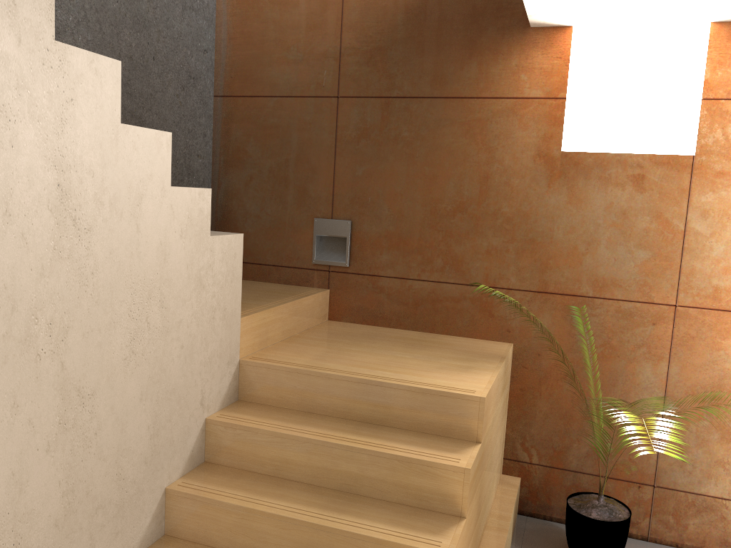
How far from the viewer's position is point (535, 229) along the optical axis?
3.23 meters

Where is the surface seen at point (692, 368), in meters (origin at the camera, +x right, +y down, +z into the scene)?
(1.58, 0.46, 3.05)

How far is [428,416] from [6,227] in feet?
5.22

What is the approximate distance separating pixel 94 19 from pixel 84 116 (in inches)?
52.5

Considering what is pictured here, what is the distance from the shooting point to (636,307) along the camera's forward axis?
3.11 metres

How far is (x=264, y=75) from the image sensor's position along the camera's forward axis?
363 cm

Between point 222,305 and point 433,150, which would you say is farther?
point 433,150

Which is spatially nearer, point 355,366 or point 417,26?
point 355,366

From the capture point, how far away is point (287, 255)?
146 inches

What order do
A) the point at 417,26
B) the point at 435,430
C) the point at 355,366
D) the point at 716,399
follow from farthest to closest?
the point at 417,26 → the point at 716,399 → the point at 355,366 → the point at 435,430

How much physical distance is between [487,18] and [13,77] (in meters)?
2.37

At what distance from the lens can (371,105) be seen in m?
3.44

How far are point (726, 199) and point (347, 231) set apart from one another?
188 cm

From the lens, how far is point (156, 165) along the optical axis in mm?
2071

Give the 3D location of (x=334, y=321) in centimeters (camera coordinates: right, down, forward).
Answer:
(-18, 27, 363)

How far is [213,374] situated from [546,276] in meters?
1.73

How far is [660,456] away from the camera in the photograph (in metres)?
3.14

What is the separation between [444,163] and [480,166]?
19 centimetres

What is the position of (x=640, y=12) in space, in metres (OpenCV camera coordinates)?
(1.22, -1.16, 2.81)

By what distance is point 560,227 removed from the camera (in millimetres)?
3189

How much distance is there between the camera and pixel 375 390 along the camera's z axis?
8.28 feet

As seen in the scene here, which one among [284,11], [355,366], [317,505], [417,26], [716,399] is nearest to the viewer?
[317,505]

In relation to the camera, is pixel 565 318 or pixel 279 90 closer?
pixel 565 318
